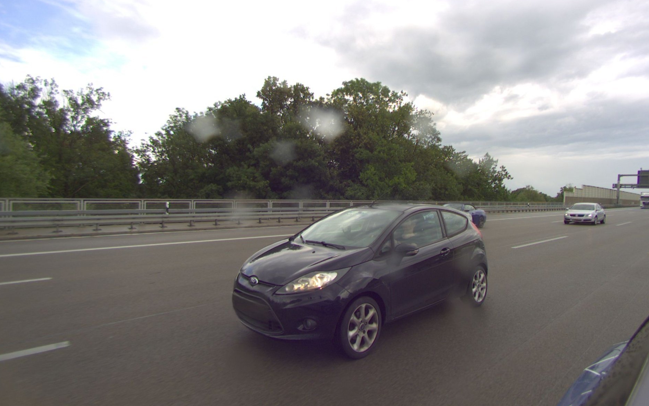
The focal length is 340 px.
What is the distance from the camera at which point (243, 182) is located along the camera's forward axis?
3819 cm

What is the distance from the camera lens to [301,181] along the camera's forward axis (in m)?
38.9

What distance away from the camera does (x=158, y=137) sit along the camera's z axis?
4584cm

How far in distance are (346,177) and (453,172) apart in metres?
15.3

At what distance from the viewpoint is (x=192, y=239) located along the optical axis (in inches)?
489

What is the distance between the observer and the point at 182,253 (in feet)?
30.6

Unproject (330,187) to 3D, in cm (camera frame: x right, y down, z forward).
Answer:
(68, -174, 3858)

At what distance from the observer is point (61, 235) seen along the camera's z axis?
1311cm

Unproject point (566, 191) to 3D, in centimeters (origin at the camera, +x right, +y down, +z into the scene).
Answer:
(5292, -234, 7568)

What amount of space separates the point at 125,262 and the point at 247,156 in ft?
129

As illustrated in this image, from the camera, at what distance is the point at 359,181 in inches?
1587

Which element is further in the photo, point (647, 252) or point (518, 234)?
point (518, 234)

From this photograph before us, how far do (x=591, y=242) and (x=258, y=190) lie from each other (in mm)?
29960

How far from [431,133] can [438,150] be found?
2.81m

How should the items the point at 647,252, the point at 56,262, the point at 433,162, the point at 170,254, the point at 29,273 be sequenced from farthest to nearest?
the point at 433,162
the point at 647,252
the point at 170,254
the point at 56,262
the point at 29,273

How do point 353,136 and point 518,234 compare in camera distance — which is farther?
point 353,136

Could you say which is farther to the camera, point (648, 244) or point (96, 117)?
point (96, 117)

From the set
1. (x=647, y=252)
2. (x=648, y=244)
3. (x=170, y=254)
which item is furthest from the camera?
(x=648, y=244)

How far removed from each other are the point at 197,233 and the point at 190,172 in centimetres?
2768

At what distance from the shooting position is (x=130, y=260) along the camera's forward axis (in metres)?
8.19

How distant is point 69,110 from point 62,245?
154 feet

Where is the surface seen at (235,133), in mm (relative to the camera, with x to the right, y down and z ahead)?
(-11167, -8408, 42928)

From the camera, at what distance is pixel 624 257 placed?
919 cm
